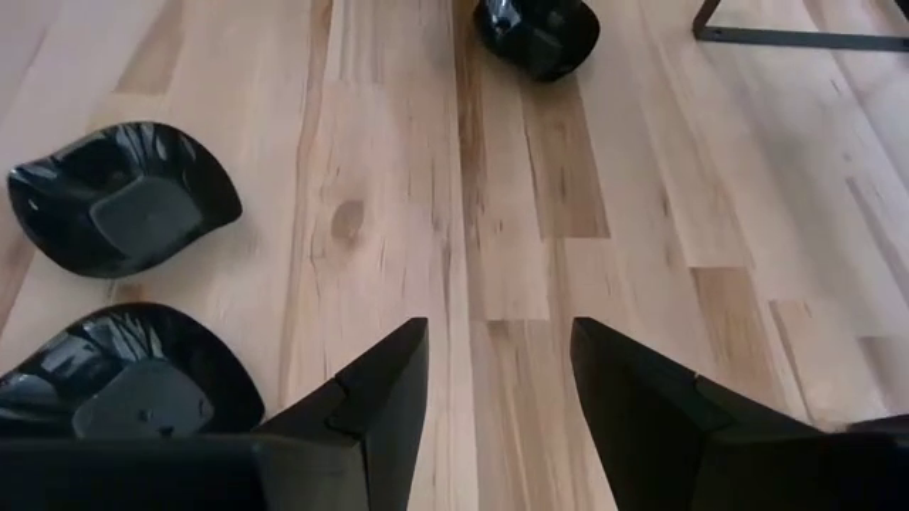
1. How far ahead of the fingertips is the leaf-shaped glossy black mini plate at pixel [128, 193], measured along the gripper's pointing direction?
Roughly 5.8 inches ahead of the tips.
2. On which side, left or right, of the fingers is the leaf-shaped glossy black mini plate at pixel [128, 193]?
Looks like left.
